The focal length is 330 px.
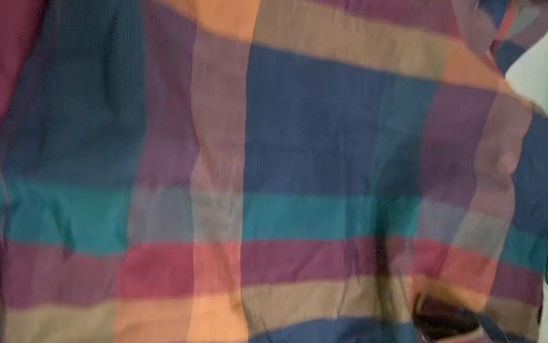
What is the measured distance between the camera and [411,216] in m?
0.33

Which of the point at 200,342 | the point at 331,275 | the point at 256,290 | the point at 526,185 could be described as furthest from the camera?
the point at 526,185

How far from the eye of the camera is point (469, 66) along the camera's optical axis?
0.35 m

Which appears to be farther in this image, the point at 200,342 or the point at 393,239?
the point at 393,239

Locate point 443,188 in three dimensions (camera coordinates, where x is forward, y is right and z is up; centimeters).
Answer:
(34.6, 15.3, -1.7)

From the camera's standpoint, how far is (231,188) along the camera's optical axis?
0.826 ft

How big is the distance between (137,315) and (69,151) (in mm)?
107

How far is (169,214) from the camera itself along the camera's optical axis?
208mm

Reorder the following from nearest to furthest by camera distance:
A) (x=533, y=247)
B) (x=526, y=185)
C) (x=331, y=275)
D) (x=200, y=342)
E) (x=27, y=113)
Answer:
(x=27, y=113) → (x=200, y=342) → (x=331, y=275) → (x=526, y=185) → (x=533, y=247)

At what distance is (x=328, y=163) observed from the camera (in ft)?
1.00

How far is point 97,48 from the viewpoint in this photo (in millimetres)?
171

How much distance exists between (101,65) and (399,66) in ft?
0.86

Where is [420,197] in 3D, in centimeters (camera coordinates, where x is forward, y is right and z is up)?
(33.8, 13.0, -2.4)

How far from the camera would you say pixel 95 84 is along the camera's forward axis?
0.558 ft

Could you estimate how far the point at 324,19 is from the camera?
292mm

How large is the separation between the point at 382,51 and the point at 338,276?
0.629ft

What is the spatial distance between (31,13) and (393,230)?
320 mm

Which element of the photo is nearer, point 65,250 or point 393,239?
point 65,250

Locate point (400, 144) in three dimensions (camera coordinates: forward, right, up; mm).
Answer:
(343, 114, 23)

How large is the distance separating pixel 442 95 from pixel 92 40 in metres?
0.31

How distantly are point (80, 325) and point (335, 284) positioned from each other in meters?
0.22

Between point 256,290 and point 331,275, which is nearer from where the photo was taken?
point 256,290

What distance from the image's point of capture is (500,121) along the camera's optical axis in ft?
1.19
